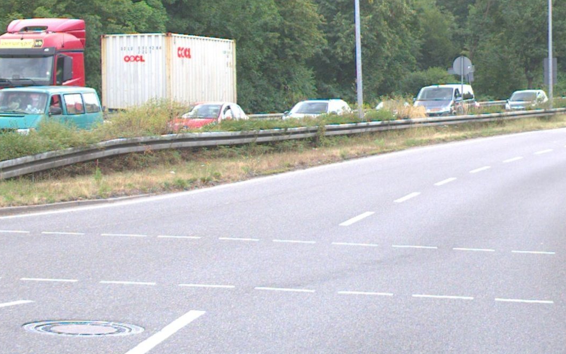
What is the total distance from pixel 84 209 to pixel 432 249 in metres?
6.70

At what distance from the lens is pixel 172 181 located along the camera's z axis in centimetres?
3270

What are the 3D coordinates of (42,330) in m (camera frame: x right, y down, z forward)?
(-1.68, 1.07, 12.90)

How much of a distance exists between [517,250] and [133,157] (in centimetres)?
1630

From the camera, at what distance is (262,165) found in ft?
125

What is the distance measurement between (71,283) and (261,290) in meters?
1.67

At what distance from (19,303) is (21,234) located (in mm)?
7044

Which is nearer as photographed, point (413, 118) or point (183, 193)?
point (183, 193)

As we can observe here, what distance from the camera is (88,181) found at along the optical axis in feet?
107

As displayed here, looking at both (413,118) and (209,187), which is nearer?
(209,187)

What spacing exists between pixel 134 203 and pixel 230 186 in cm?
548

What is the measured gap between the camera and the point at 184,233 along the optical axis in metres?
22.4

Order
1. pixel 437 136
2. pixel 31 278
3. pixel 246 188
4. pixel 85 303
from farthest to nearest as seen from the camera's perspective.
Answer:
1. pixel 437 136
2. pixel 246 188
3. pixel 31 278
4. pixel 85 303

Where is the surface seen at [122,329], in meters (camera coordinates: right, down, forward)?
(-1.14, 1.07, 13.06)

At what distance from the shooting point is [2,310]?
13941mm

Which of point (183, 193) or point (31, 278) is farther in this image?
point (183, 193)

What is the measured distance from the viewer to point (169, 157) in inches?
1505

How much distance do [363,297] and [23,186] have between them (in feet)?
48.3

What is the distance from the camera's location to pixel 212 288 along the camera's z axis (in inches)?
632

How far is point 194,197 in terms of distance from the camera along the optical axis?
29466mm

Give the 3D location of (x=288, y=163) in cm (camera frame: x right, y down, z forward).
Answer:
(12, -29, 3956)

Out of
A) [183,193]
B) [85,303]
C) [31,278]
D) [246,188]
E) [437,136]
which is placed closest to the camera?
[85,303]

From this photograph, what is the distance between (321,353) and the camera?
12.0 meters
